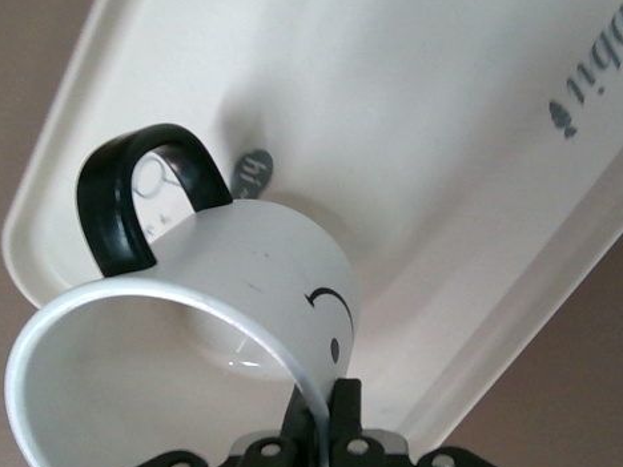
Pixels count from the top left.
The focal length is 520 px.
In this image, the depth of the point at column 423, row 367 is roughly 24.3 centimeters.
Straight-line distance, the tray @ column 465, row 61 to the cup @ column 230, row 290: 13.0 centimeters.
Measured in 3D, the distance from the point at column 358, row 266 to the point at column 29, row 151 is 15.3 centimeters.
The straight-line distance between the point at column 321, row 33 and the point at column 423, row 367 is 15.6 centimeters.
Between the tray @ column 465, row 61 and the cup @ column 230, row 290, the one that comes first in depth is the cup.
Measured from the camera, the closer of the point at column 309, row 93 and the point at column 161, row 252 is the point at column 161, row 252.
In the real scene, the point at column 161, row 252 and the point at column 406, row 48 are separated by 12.1 centimeters, point to point.
